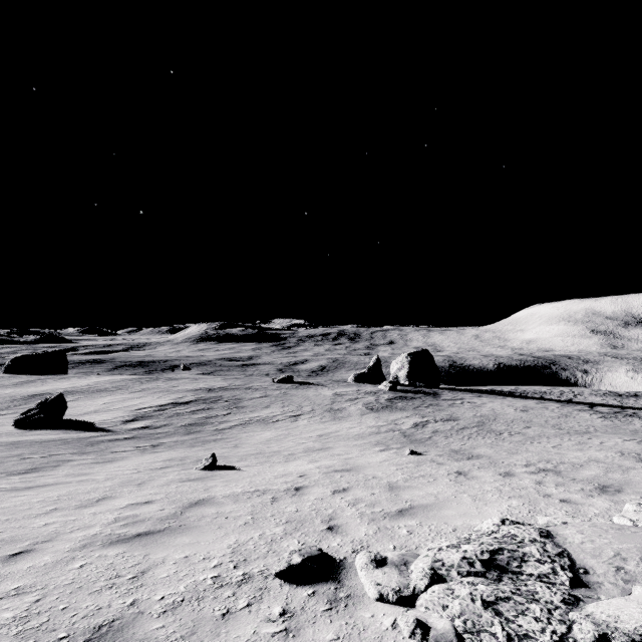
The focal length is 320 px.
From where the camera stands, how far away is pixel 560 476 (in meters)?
7.36

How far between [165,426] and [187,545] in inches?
753

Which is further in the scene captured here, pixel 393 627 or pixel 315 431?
pixel 315 431

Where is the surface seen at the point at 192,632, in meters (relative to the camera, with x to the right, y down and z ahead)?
(-1.03, 2.48, 2.55)

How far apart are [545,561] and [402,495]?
379cm

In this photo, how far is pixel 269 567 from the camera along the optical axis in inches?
144

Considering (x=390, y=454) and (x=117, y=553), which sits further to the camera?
(x=390, y=454)

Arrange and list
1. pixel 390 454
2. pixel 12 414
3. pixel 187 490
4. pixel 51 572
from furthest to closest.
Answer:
pixel 12 414
pixel 390 454
pixel 187 490
pixel 51 572

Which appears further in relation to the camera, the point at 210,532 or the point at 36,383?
the point at 36,383

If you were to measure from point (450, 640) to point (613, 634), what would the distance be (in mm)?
1017

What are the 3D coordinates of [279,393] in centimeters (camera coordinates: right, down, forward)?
(-464, 811, 3581)

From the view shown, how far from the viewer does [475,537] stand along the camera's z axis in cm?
362

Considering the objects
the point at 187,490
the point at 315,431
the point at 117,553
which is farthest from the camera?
the point at 315,431

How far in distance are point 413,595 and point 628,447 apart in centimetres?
1223

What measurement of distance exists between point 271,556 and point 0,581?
288 centimetres

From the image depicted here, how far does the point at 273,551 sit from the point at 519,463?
7.90 m

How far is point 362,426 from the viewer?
19141mm

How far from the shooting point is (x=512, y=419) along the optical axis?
19875 mm

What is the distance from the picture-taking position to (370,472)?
880cm

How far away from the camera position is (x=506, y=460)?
945cm

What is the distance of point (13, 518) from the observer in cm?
559

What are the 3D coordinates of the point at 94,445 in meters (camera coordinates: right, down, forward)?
(-10.77, 5.95, 15.29)

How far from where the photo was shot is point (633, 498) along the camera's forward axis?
5.54 m
